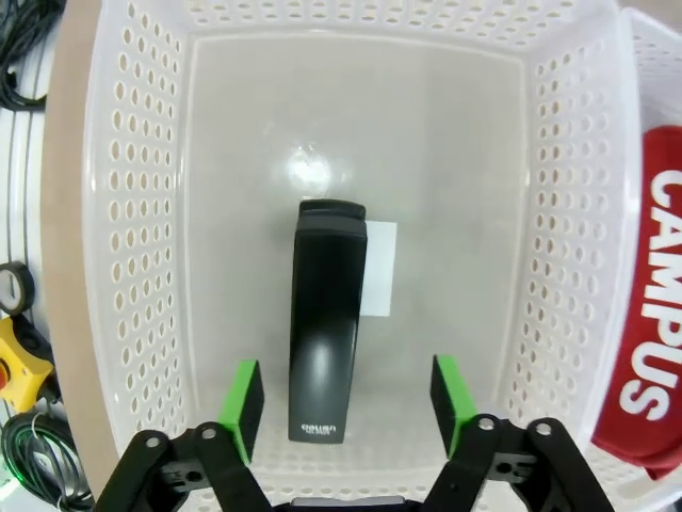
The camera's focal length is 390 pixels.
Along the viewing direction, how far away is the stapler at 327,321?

That's 0.15 m.

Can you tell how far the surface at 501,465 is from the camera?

Maybe 0.09 m.

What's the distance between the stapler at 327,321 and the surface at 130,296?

~0.09 m

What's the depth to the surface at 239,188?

I'd say 0.19 m.

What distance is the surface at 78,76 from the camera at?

I'd say 0.18 m.

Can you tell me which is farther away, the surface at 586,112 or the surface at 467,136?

The surface at 467,136 is more distant.

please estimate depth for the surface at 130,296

0.15 m, roughly.

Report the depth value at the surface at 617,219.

It's about 0.13 m away.

